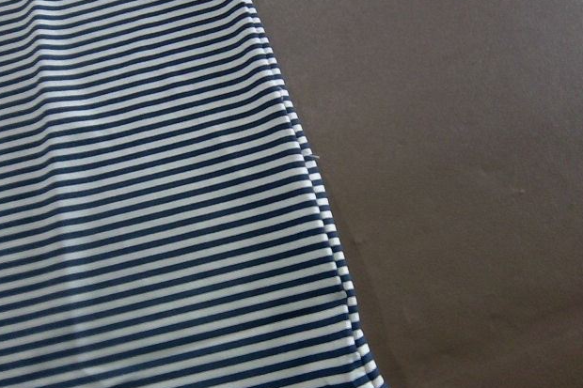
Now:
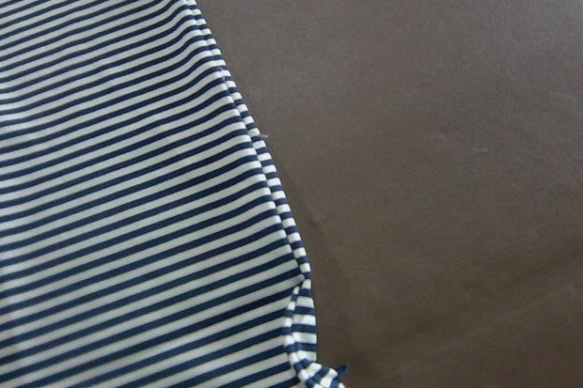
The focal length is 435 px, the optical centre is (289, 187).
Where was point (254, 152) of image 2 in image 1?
[306, 171]
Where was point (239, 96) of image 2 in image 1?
[295, 116]
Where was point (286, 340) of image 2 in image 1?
[321, 349]
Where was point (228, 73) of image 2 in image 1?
[286, 93]
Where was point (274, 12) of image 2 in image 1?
[333, 37]
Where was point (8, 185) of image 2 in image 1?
[74, 177]
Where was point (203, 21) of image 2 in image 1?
[266, 39]
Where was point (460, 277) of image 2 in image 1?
[487, 308]
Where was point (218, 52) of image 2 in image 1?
[278, 71]
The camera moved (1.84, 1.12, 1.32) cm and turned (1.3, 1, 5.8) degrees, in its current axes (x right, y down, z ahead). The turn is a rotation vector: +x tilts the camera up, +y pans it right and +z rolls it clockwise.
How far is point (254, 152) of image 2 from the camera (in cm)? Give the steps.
Match in image 1: (306, 171)
Lens distortion: small
With the camera's turn undone = (306, 171) rotated by (-1.3, -1, -5.8) degrees = (297, 180)
Parallax in x = 297 - 254 = 43 px
Pixels from centre = 297 - 289 = 8 px
Depth = (focal length × move right - pixels from centre × move ahead) / parallax = (435 × 1.84 - 8 × 1.32) / 43 = (800.4 - 10.56) / 43 = 789.84 / 43 = 18.4 cm
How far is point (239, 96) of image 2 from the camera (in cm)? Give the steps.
Match in image 1: (295, 116)
Lens distortion: small
With the camera's turn undone = (295, 116) rotated by (-1.3, -1, -5.8) degrees = (281, 126)
Parallax in x = 281 - 239 = 42 px
Pixels from centre = 281 - 289 = -8 px
Depth = (focal length × move right - pixels from centre × move ahead) / parallax = (435 × 1.84 - (-8) × 1.32) / 42 = (800.4 - (-10.56)) / 42 = 810.96 / 42 = 19.3 cm
